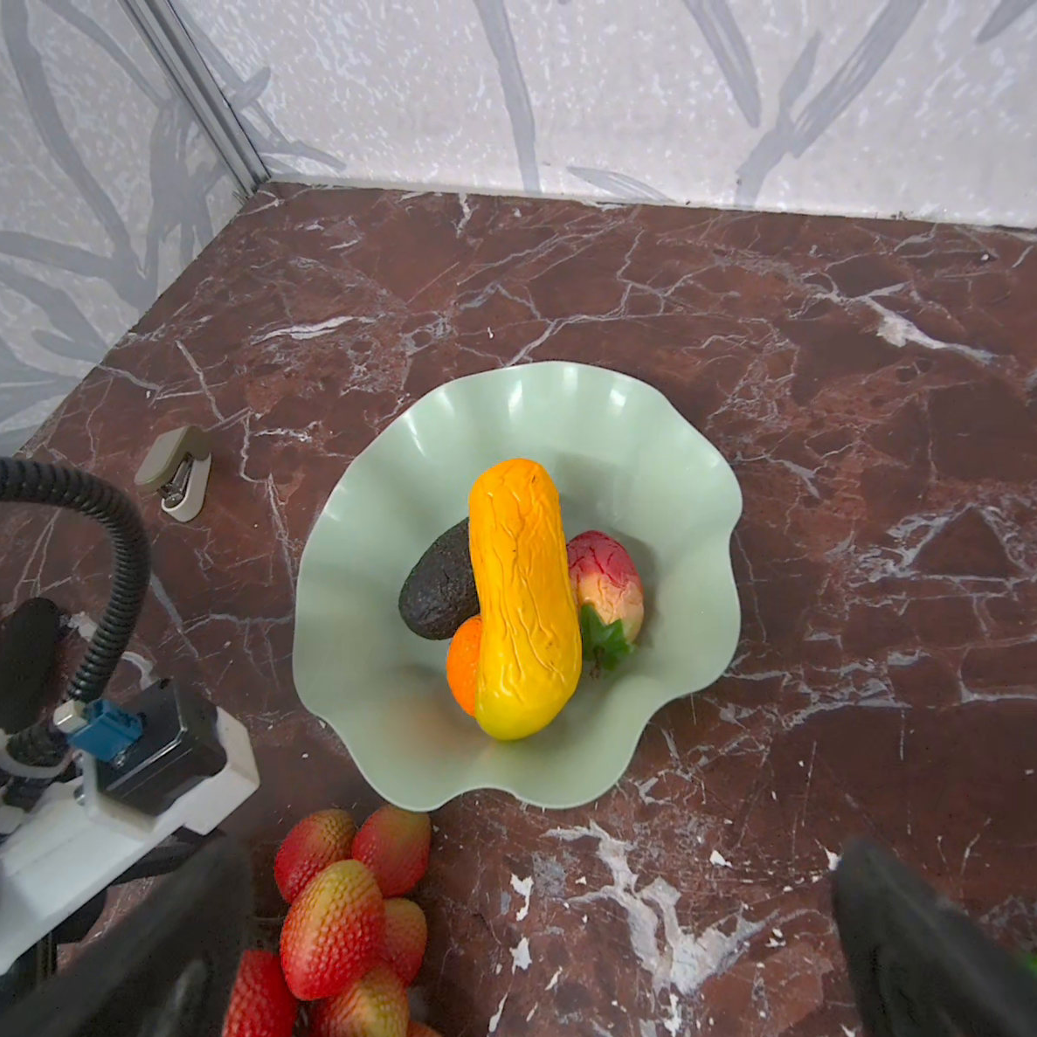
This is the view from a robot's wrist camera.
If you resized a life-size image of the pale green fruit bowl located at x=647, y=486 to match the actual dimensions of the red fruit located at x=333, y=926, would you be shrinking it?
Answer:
yes
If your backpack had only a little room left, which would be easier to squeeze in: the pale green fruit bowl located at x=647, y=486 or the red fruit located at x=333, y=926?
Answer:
the red fruit
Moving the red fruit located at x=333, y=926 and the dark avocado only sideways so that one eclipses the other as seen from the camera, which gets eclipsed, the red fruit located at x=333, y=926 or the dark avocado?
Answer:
the dark avocado
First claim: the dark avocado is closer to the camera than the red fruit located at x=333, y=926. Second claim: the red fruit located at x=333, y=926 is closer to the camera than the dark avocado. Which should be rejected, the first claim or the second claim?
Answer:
the first claim
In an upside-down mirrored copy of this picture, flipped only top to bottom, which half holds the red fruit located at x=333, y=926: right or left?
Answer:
left
